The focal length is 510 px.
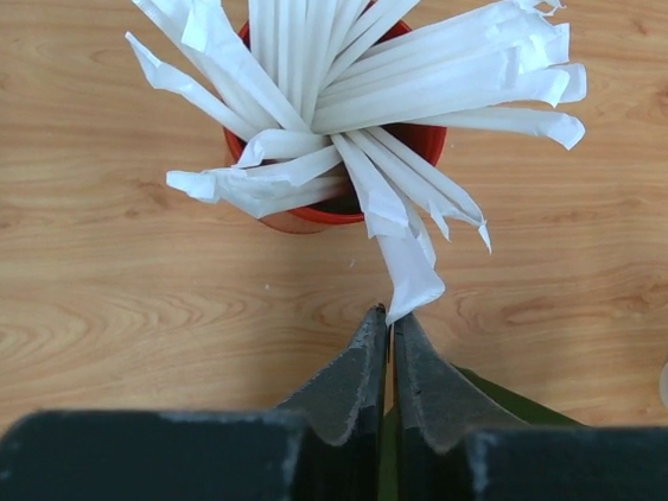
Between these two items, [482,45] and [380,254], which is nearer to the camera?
[482,45]

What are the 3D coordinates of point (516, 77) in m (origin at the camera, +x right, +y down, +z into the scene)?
(0.066, -0.063, 0.180)

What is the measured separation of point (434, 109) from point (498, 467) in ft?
0.665

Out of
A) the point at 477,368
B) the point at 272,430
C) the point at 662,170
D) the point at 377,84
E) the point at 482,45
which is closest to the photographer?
the point at 272,430

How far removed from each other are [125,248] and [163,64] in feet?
0.742

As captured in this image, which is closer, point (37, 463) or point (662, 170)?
point (37, 463)

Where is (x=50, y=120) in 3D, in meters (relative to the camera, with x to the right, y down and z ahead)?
(-0.183, -0.085, 0.357)

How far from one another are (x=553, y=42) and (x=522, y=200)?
25.7 centimetres

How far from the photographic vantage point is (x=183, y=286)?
370 millimetres

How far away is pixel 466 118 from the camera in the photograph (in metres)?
0.214

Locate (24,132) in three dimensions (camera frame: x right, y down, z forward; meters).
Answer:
(-0.198, -0.076, 0.355)

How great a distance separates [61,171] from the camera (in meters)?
0.358

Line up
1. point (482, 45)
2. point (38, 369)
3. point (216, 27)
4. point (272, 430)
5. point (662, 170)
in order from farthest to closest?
point (662, 170)
point (38, 369)
point (482, 45)
point (216, 27)
point (272, 430)

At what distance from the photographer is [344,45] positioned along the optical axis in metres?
0.250

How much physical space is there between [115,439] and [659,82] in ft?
1.795

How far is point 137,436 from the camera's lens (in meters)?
0.035

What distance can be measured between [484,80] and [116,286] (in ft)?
0.919

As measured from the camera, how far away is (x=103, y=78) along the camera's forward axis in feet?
1.191

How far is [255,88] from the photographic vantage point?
197 mm

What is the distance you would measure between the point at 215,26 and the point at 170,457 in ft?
0.530

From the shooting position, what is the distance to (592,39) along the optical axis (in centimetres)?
43.4

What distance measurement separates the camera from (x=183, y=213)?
0.371 metres

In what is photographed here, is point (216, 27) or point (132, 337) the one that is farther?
point (132, 337)
